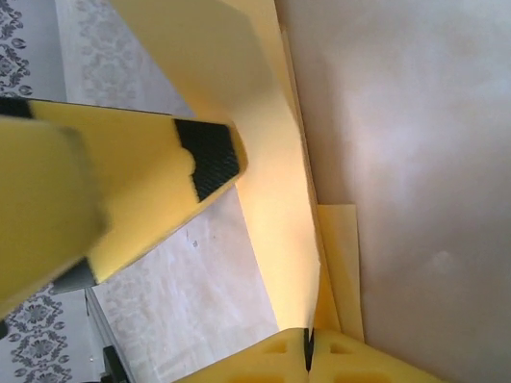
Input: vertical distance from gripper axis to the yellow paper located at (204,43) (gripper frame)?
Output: up 68 mm
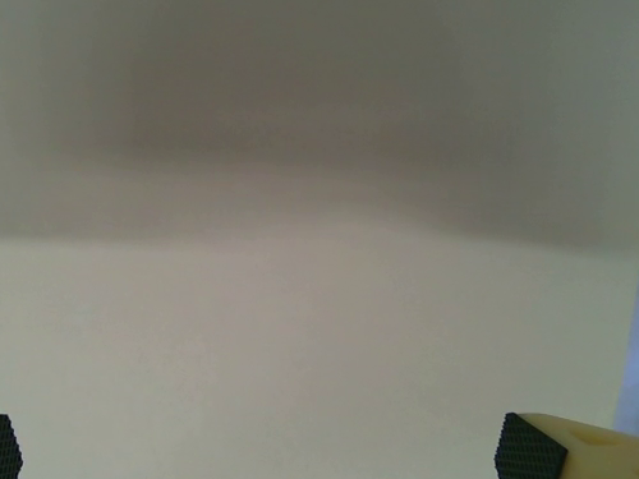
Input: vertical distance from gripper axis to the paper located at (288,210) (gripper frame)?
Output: up 24 mm
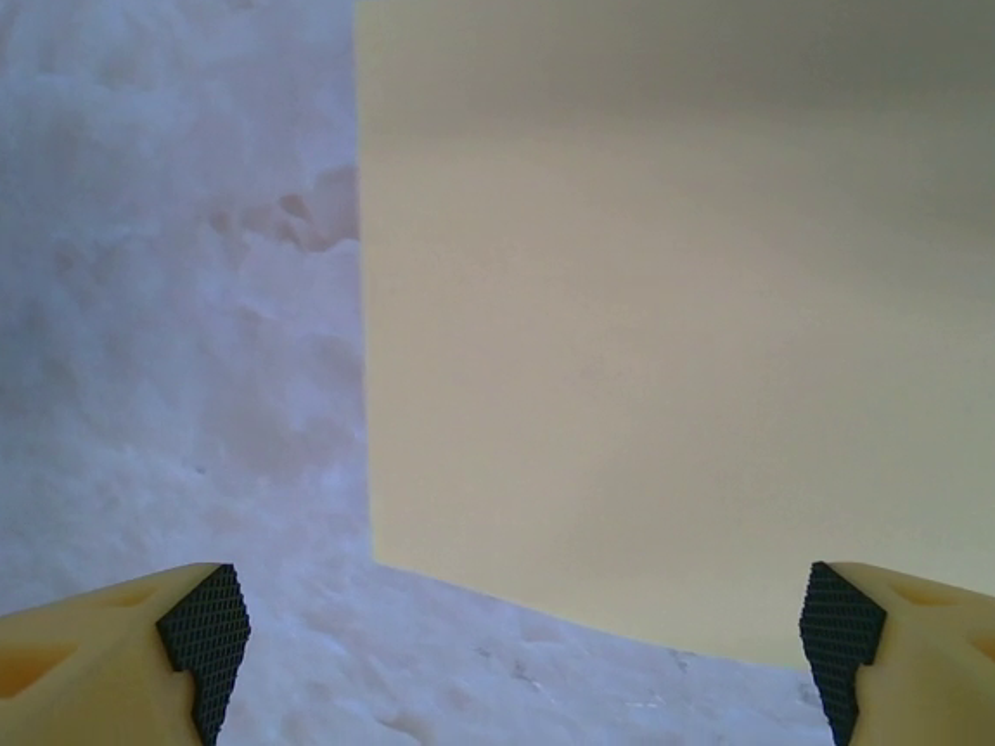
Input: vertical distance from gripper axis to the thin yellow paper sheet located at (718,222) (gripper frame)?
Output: up 23 mm
